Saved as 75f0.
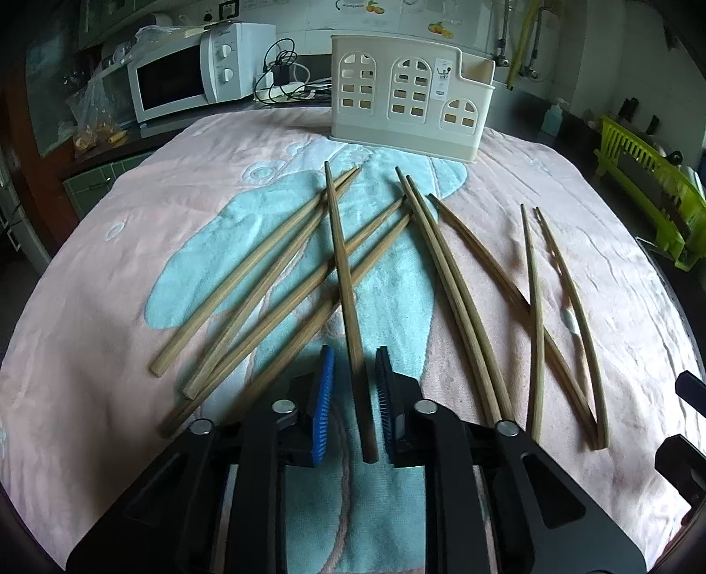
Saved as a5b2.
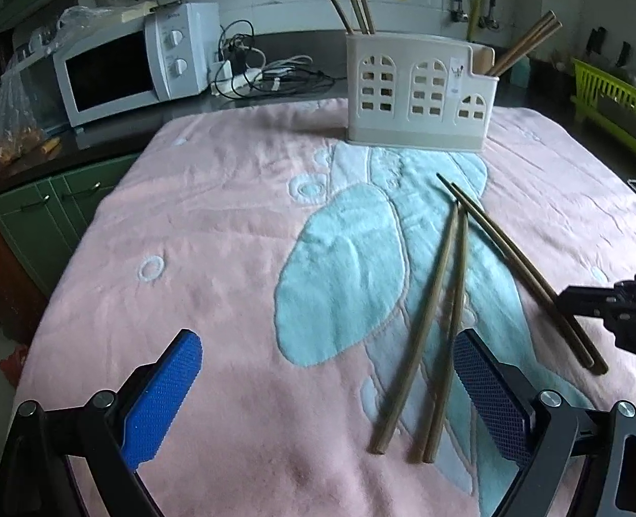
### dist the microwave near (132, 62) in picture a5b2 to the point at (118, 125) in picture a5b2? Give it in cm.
16.4

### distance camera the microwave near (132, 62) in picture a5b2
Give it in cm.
55.8

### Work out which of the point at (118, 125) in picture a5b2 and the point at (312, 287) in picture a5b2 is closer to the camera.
point at (312, 287) in picture a5b2

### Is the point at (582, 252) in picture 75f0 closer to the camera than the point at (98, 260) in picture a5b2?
Yes

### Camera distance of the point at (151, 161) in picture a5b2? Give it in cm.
38.2

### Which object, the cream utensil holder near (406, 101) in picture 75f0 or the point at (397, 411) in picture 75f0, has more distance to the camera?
cream utensil holder near (406, 101) in picture 75f0

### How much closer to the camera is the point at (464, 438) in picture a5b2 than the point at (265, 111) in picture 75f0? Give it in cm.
28.8

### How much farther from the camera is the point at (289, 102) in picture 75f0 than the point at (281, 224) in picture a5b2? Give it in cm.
27.5

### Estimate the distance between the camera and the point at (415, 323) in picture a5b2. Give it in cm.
19.7

